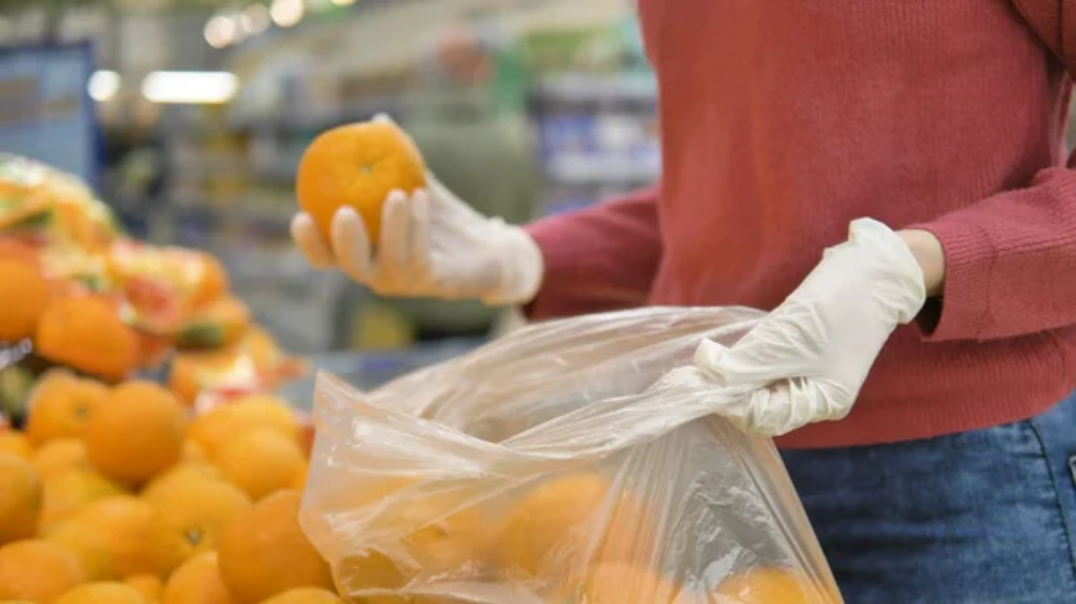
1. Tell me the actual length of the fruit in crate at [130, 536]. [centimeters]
7.2 centimeters
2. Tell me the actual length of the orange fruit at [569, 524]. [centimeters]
7.4 centimeters
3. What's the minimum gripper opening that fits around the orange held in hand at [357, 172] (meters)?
0.078 meters
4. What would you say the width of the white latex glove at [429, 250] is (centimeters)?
8.0 centimeters
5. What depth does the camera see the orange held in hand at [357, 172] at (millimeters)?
1055 millimeters
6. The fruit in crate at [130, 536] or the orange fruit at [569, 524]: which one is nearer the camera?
the orange fruit
